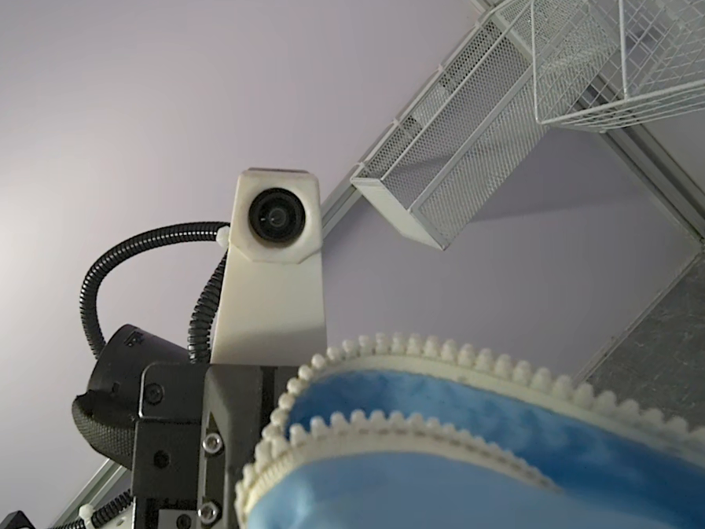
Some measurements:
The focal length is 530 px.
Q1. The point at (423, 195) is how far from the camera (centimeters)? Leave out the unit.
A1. 56.0

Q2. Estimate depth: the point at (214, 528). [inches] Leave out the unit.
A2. 6.2

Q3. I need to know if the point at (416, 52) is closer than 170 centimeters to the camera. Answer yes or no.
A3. yes

